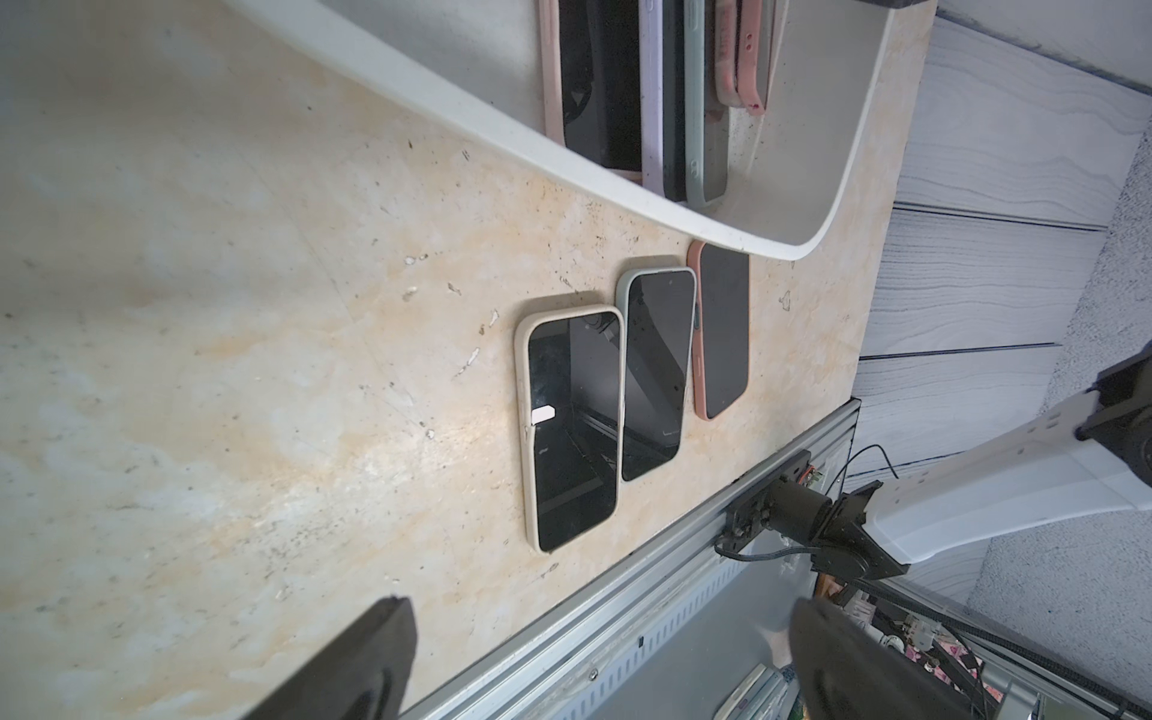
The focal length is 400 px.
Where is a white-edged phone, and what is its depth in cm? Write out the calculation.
Pixel: (570, 343)
Endpoints: (567, 309), (576, 536)
Size in pixels = sqrt((576 - 567)**2 + (536 - 309)**2) = 227 px
Real size ~ 14.6 cm
Depth = focal length * real size / size in pixels = 400 * 14.6 / 227 = 25.7 cm
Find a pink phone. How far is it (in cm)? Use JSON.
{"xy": [722, 43], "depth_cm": 22.0}
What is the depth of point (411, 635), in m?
0.095
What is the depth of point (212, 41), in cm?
12.5
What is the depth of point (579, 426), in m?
0.257
